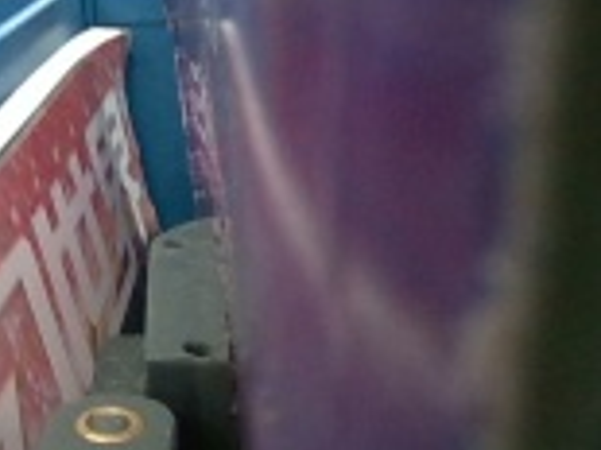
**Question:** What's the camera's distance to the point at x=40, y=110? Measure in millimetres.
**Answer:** Its depth is about 154 millimetres.

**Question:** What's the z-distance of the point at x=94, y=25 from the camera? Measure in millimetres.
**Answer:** Close to 214 millimetres.

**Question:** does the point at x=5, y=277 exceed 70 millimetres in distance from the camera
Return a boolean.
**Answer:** true

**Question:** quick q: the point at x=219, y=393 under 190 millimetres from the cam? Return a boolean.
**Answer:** true

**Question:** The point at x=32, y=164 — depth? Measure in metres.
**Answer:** Maybe 0.146 metres.

